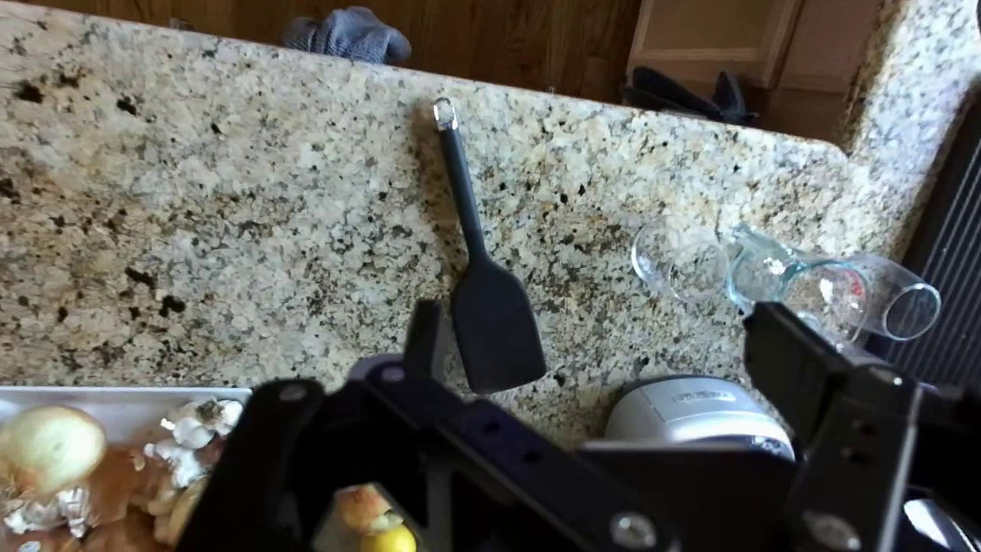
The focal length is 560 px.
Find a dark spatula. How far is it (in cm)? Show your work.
Position in the image: (498, 329)
Opposite edges: (435, 100), (511, 388)
Size in the image = sqrt((511 - 435)^2 + (388 - 100)^2) = 298 px
Real size ≈ 33.5 cm
Depth = focal length * real size / size in the image = 560 * 33.5 / 298 = 63.0 cm
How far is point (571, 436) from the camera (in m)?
0.738
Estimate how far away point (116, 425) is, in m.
0.606
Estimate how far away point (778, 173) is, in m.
0.651
